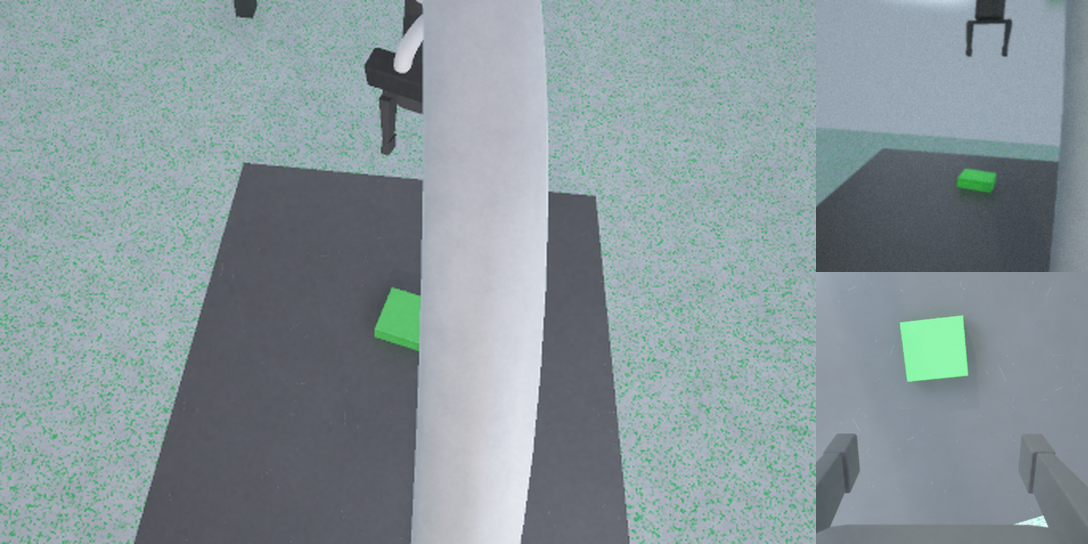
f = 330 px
[INFO] farthest of point column 908, row 518 and point column 963, row 367: point column 908, row 518
[INFO] farthest of point column 849, row 510 and point column 946, row 325: point column 849, row 510
[INFO] camera-to-box at column 934, row 348 distance: 15.0 inches
